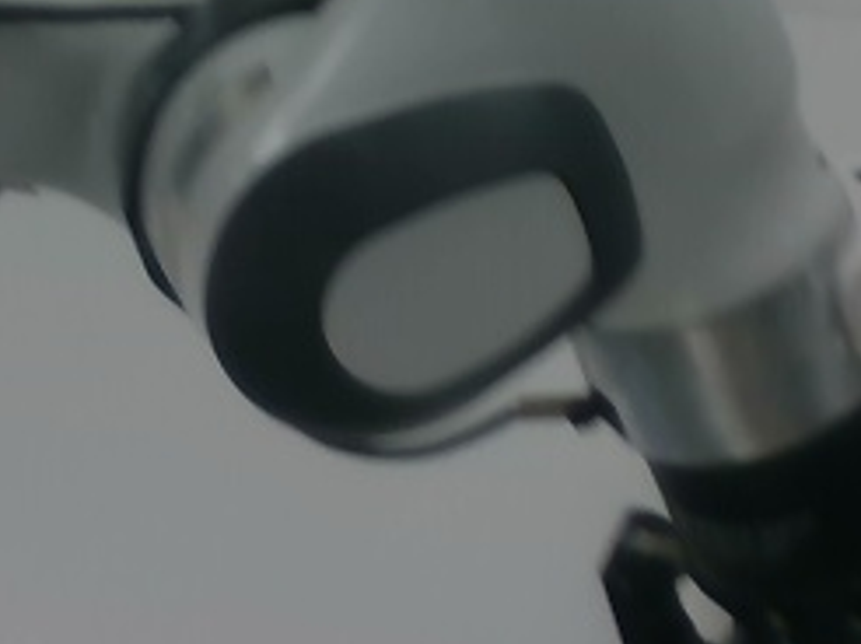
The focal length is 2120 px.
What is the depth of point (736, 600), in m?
0.65
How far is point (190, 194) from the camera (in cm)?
53.9
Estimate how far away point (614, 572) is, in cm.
66.8
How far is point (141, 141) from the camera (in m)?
0.59
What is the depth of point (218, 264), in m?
0.52
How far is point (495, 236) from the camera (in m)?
0.52
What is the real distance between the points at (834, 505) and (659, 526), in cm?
9.9
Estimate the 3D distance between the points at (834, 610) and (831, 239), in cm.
13.6
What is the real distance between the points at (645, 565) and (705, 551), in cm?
5.8
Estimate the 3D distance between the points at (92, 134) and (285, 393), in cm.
12.0
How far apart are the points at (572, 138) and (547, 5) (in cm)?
3.3
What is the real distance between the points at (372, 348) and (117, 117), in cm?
12.7
